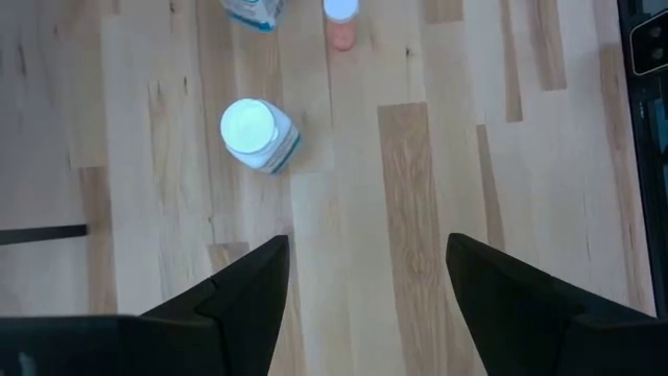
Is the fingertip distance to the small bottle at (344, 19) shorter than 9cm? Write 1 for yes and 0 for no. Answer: 0
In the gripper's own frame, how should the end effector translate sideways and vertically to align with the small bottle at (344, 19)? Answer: You'd move 0.5cm left and 9.2cm up.
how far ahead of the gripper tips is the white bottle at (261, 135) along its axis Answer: Around 13.8cm forward.
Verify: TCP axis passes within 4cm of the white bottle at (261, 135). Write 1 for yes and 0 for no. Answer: 0
